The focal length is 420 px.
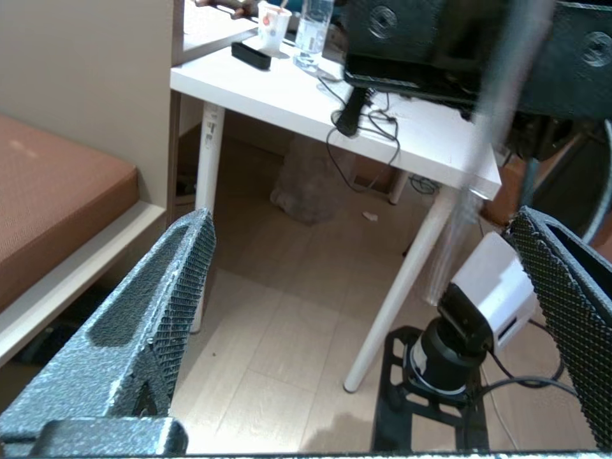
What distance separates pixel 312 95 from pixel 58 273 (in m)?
0.529

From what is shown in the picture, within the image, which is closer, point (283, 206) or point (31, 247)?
point (31, 247)

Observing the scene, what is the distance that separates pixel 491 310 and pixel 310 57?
0.658 m

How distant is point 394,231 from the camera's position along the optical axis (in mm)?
1816

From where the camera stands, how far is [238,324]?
3.987ft

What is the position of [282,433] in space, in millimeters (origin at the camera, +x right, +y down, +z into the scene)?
(-58, 504, 1011)

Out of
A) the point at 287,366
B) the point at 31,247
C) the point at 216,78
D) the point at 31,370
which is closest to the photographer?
the point at 31,247

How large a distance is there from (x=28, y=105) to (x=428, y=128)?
773 millimetres

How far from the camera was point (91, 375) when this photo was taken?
7.1 centimetres

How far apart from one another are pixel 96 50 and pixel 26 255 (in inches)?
14.31

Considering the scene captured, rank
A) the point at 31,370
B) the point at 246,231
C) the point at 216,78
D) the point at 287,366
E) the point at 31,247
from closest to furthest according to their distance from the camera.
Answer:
the point at 31,247 < the point at 216,78 < the point at 31,370 < the point at 287,366 < the point at 246,231

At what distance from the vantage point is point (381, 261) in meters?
1.628

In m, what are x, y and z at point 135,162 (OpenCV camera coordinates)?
(-0.338, -0.132, 0.844)

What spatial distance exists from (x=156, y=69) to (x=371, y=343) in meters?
0.764

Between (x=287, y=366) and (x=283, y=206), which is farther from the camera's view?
(x=283, y=206)

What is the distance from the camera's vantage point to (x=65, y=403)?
0.217 feet

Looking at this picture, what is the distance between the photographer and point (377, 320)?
3.223 ft

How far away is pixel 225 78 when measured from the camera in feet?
2.428

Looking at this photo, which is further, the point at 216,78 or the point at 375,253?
the point at 375,253

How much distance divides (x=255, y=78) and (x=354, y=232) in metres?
1.033

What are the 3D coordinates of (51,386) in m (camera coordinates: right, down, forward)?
(-0.042, 0.026, 0.069)

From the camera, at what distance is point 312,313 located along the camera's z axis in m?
1.329

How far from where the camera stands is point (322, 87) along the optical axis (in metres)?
0.811
